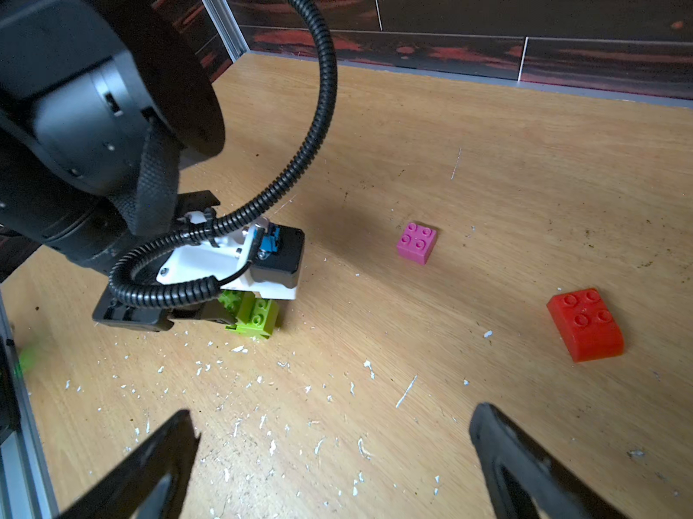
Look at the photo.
<question>Find which of point (64, 480) and the red brick located at (585, 324) lies farther from the camera.</question>
<answer>point (64, 480)</answer>
<question>Tell me which of the pink brick located at (416, 243) and point (307, 62) sits nearer to the lens.</question>
<answer>pink brick located at (416, 243)</answer>
<question>From where the camera sits, does point (22, 428) lie nearer than point (402, 319)? Yes or no?</question>
<answer>No.</answer>
<question>Please report the distance between the lens and point (567, 193). In meters, please. Leave out the unit.</question>
<answer>0.318</answer>
<question>What is the distance between the camera and point (633, 148) (meters)? Leave out the unit.</question>
<answer>0.326</answer>
<question>What depth does the camera see point (144, 438) at (meters)? Leave out the unit.</question>
<answer>0.301</answer>
<question>Not the pixel distance, the real one: how far is the red brick located at (585, 324) from the pink brick located at (416, 243) (meters)? Leave out the unit.</question>
<answer>0.144</answer>
